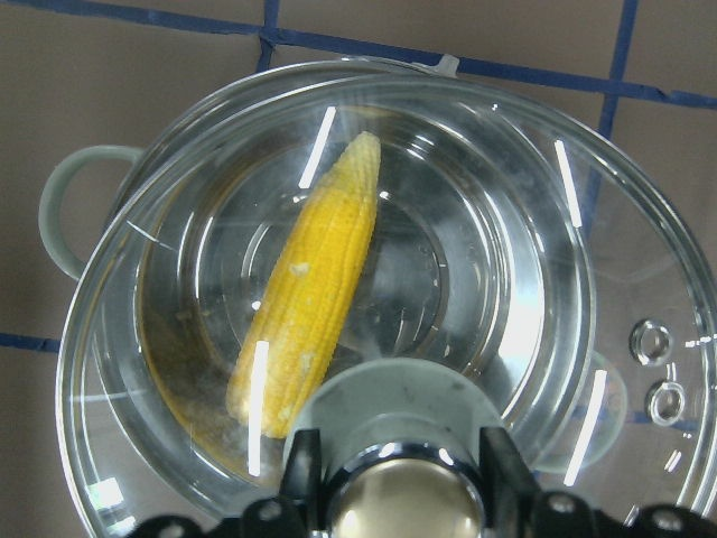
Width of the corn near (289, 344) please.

4.7 cm

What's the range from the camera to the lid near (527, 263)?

27.2 cm

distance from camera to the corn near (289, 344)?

28.2 cm

